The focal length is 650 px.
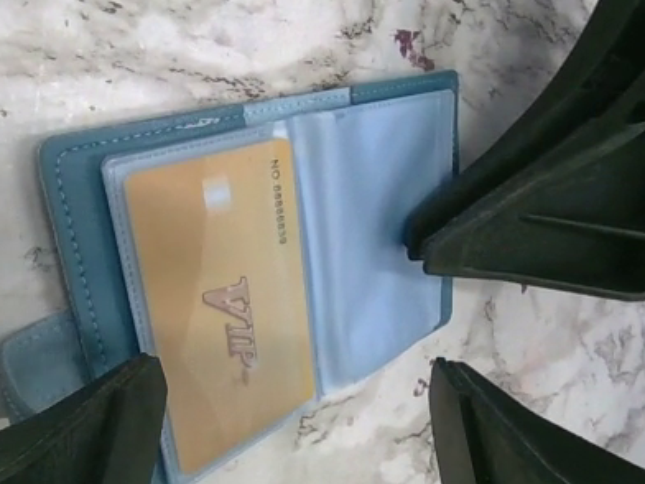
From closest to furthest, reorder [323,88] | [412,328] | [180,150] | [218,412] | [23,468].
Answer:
[23,468]
[180,150]
[218,412]
[323,88]
[412,328]

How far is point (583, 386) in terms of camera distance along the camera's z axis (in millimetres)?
411

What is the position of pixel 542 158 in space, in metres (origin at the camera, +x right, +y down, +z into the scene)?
(0.071, -0.027, 0.212)

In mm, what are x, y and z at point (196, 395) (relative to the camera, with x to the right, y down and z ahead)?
(-35, 43, 178)

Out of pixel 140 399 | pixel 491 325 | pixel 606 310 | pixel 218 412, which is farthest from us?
pixel 606 310

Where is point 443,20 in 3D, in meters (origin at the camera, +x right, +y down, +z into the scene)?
(0.045, -0.081, 0.244)

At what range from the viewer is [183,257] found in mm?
168

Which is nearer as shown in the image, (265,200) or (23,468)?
(23,468)

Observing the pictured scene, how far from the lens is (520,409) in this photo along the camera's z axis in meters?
0.108

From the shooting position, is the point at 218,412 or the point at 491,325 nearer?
the point at 218,412

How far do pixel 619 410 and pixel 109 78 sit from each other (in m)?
0.450

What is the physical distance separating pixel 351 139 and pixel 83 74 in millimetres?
83

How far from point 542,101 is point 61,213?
0.169 meters

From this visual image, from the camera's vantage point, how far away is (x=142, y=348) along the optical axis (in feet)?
0.536

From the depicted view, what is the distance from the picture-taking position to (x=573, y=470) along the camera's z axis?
8.1cm

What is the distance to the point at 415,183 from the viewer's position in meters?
0.231

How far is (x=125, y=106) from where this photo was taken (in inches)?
6.34

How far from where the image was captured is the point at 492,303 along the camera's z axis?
1.006 feet

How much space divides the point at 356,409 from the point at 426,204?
3.24 inches

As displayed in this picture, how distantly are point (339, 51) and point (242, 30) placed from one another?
3.8 cm

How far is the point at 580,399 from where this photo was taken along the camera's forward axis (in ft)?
1.348

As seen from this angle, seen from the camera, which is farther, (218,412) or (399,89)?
(399,89)
